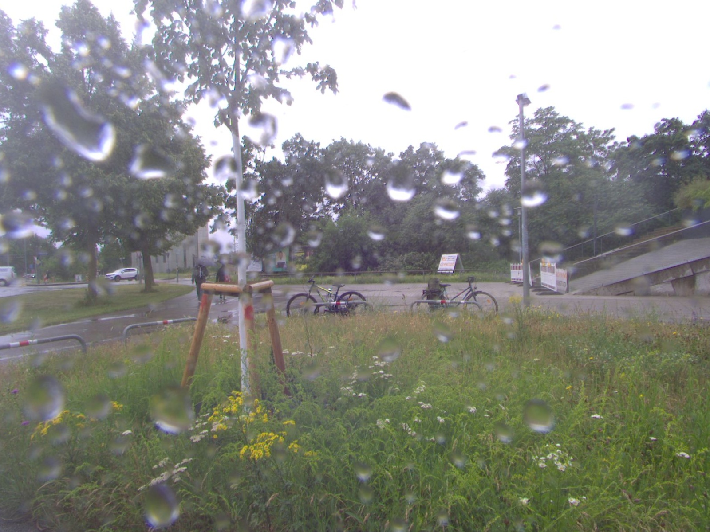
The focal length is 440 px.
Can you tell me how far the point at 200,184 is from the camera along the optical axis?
94.6 ft

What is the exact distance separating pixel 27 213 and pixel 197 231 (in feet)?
39.2

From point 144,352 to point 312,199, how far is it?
43903 mm

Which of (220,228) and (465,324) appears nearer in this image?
(465,324)

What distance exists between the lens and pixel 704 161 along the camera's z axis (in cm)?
3720

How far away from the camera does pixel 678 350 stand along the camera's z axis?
175 inches

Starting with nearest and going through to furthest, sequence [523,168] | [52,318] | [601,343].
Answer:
[601,343] → [523,168] → [52,318]

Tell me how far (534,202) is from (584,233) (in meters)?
4.87

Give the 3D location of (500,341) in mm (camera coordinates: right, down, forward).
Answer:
(1994, 992, 5936)

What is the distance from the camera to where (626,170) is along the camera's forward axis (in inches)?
1428

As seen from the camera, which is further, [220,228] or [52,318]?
[220,228]

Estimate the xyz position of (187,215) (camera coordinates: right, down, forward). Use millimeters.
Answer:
(-9826, -2868, 25700)

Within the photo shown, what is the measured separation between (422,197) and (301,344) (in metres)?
41.9

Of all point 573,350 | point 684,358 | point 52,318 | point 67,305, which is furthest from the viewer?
point 67,305

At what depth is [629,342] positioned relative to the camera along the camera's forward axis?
526 centimetres

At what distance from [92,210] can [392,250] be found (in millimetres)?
29330

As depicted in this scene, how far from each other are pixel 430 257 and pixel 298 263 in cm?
1270

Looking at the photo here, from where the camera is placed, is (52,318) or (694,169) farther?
(694,169)

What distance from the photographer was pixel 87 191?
14823mm

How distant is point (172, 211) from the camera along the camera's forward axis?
80.7 ft

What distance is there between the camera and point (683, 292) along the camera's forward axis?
43.7 feet

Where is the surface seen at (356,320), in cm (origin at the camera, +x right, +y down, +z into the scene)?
(4, 91, 761)

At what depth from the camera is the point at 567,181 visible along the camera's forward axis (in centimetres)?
3893
